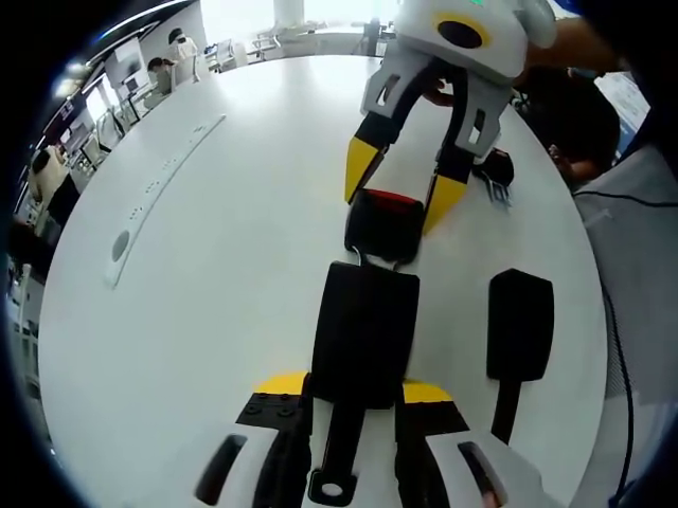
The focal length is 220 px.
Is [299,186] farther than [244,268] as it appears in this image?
Yes

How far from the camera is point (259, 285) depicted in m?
0.139

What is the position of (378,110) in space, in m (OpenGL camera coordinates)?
(0.018, 0.108, -0.123)

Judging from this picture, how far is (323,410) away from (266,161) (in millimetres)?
214

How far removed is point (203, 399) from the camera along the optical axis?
10.5 cm

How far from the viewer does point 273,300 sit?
0.136 meters

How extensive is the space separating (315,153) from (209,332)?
17.9cm

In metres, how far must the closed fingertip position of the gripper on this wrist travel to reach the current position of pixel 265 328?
0.062

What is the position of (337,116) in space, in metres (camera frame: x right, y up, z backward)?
(-0.017, 0.187, -0.226)

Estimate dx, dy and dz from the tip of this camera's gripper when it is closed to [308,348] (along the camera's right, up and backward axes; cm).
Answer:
(-2.9, 1.2, -1.1)

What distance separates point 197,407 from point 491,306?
21.3 cm

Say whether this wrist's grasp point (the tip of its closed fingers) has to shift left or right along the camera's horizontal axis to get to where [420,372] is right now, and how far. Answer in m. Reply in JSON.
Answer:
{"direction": "right", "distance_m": 0.038}

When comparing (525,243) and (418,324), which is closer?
(418,324)

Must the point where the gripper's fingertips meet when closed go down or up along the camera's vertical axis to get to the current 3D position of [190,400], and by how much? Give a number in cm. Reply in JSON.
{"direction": "down", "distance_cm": 2.8}

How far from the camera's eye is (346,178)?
152mm

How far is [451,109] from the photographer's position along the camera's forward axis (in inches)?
10.26

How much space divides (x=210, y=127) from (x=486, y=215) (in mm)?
369

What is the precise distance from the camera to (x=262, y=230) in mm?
157

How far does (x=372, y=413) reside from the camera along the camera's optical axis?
11.2 centimetres

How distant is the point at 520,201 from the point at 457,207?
0.098 metres

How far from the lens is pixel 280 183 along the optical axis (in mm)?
177

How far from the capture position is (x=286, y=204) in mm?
167

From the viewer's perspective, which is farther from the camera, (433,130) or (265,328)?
(433,130)

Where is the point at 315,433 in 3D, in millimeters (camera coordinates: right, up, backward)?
(-22, -97, -107)

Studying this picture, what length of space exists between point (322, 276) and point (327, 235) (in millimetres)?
32

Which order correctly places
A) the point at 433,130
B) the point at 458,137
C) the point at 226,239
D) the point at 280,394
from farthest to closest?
the point at 433,130
the point at 226,239
the point at 458,137
the point at 280,394

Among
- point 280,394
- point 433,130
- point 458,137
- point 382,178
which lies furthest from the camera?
point 433,130
